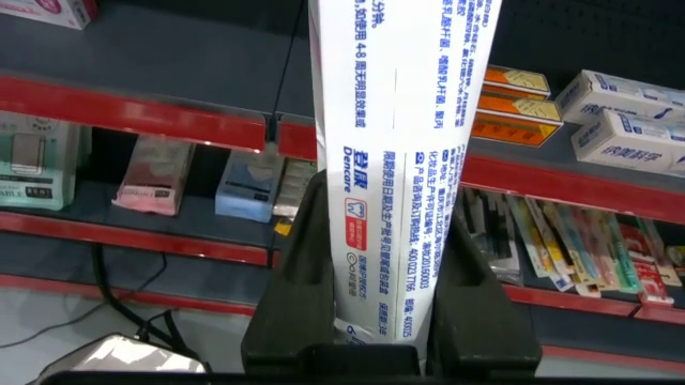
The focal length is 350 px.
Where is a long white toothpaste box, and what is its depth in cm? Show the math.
Position in the image: (624, 140)
Opposite edges: (626, 168), (634, 116)
Span in the image = √((634 − 626)² + (168 − 116)²) = 53 px
Physical span ≈ 6.3 cm
Depth = focal length × physical span / span in the image = 350 × 6.3 / 53 = 41.6 cm
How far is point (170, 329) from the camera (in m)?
1.064
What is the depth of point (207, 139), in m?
0.397
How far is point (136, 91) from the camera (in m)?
0.374
